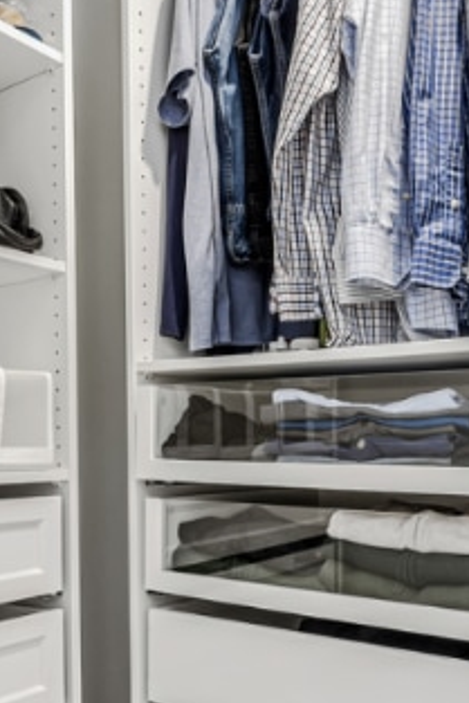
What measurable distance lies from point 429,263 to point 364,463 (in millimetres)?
284

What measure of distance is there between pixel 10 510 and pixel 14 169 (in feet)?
2.01

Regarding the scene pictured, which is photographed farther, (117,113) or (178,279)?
(117,113)

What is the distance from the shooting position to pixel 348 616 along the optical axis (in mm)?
1081

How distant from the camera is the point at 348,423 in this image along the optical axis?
1.14 m

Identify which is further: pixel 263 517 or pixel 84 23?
pixel 84 23

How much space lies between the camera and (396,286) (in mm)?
1124

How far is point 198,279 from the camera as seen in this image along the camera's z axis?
4.40ft

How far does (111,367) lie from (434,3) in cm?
112

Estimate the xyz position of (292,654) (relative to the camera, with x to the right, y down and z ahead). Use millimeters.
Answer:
(86, 448, 1132)

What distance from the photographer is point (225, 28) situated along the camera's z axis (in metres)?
1.41

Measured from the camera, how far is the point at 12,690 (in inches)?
47.7

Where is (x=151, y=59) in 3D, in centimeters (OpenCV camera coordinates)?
(-14, -48, 145)

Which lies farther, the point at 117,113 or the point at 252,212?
the point at 117,113

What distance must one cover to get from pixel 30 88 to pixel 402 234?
727 mm

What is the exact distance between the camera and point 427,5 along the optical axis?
1156 millimetres

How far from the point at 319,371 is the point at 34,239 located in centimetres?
49

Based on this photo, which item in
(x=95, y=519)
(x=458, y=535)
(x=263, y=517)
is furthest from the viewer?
(x=95, y=519)

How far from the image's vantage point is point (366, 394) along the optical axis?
1.13 m

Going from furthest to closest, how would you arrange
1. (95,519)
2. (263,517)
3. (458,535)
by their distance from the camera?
(95,519) → (263,517) → (458,535)

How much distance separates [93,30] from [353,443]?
4.41 feet

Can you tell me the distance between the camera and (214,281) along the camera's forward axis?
1351 millimetres

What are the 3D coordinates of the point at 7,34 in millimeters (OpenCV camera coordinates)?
(-343, -474, 1329)
